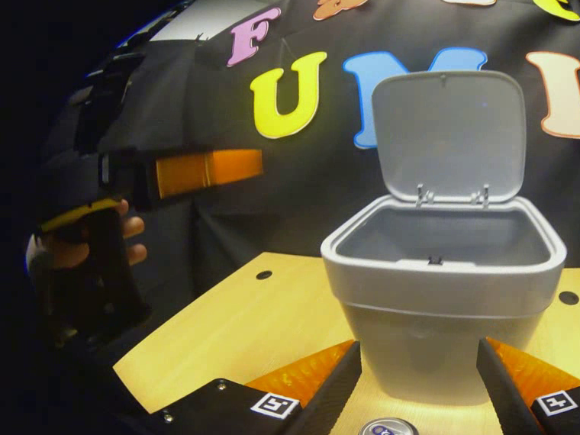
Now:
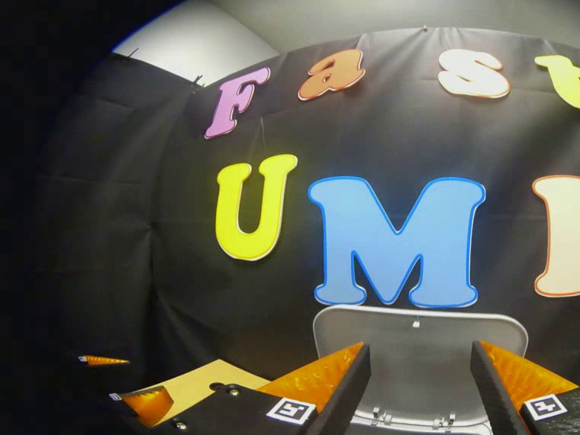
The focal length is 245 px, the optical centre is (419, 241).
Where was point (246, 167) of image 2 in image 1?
[278, 70]
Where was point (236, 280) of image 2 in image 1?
[276, 158]
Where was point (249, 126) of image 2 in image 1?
[271, 46]
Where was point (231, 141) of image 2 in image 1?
[257, 60]
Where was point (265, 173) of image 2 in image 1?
[298, 69]
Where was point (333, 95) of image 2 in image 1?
[346, 12]
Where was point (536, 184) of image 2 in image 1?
[529, 55]
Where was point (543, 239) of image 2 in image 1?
[542, 91]
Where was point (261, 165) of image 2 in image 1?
[292, 65]
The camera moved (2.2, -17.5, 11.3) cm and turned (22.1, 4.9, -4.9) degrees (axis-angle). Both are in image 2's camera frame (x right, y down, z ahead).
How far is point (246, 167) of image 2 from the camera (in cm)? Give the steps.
In image 1: (278, 70)
Lens distortion: too large to triangulate
Depth by eye ≈ 46.4 cm
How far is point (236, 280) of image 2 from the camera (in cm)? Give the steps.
In image 1: (276, 158)
Lens distortion: too large to triangulate
Depth by eye ≈ 46.0 cm
